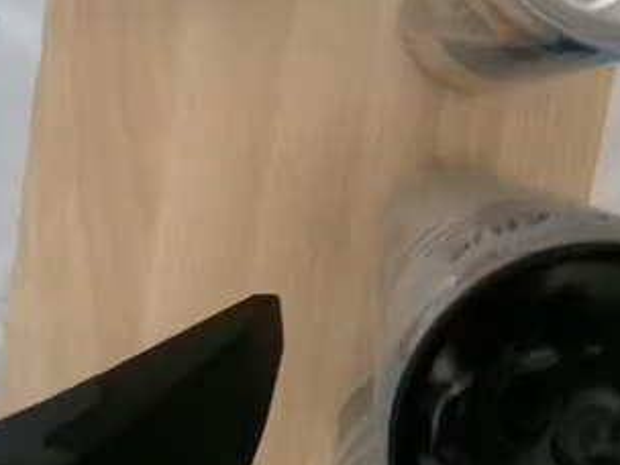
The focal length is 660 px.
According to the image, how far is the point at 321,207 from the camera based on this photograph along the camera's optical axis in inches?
9.42

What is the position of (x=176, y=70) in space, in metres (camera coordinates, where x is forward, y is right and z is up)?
(0.236, -0.044, 0.056)

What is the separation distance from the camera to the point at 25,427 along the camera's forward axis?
0.070 m

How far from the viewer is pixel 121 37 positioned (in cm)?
23.6

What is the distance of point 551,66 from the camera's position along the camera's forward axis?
0.404ft

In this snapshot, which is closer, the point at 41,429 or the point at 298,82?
the point at 41,429

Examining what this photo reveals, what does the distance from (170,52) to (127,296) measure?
87 millimetres

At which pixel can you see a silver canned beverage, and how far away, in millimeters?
[565, 404], 84 millimeters

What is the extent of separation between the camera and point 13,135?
0.288 m

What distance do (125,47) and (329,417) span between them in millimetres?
149

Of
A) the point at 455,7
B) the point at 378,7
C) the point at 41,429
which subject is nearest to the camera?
the point at 41,429

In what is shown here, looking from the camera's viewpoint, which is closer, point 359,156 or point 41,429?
point 41,429

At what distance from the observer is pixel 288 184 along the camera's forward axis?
239mm

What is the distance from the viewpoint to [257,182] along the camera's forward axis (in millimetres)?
240

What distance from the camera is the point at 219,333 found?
94 mm

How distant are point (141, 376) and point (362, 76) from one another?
171 mm

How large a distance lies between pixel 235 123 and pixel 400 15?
6.8cm

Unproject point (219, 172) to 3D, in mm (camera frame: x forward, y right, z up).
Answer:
(240, -30, 21)
